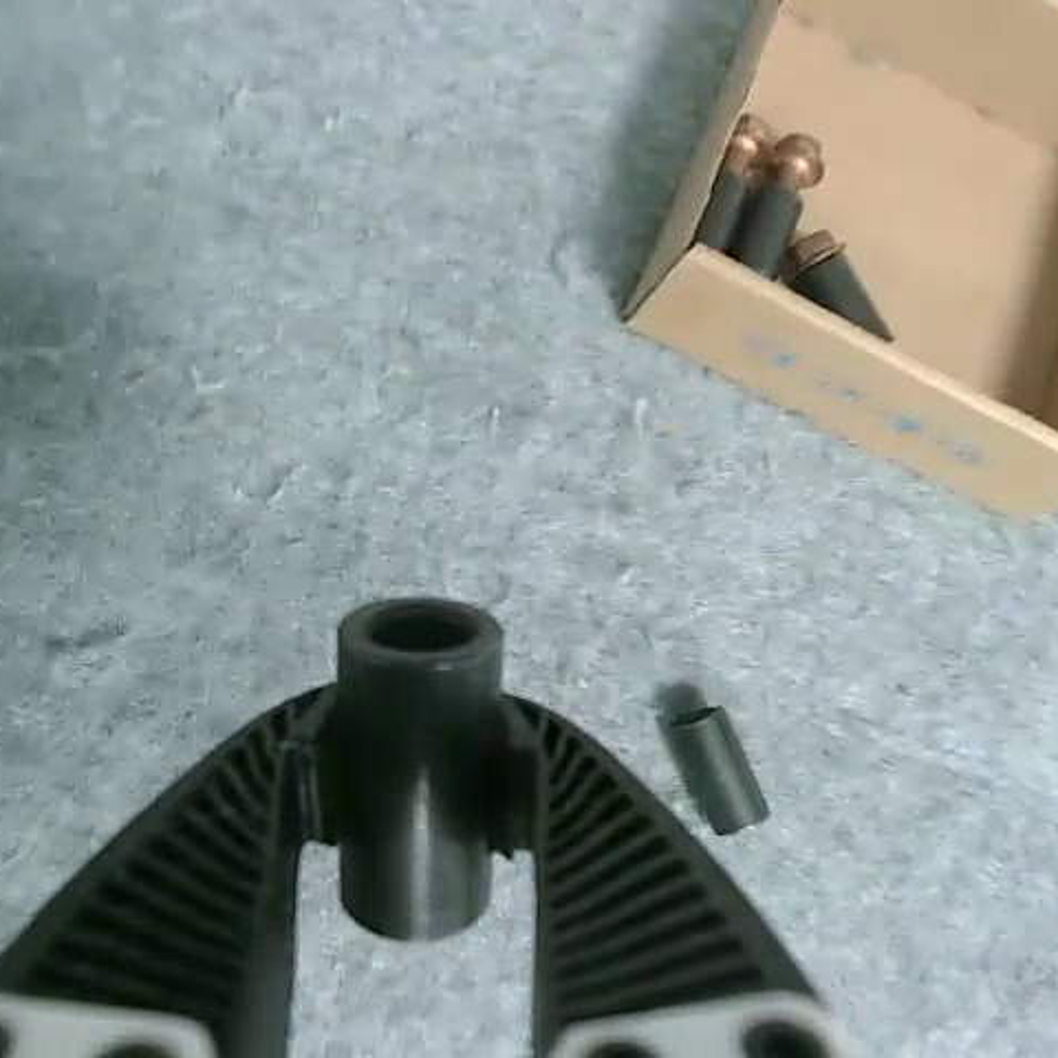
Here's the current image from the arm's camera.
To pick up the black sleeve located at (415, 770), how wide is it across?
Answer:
2.6cm
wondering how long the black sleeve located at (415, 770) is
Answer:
4.1cm
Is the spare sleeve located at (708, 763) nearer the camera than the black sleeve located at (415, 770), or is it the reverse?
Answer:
The black sleeve
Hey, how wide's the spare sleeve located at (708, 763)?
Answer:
1.9cm
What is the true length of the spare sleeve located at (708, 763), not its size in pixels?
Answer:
4.6cm
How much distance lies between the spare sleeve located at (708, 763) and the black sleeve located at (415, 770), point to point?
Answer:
19.6cm
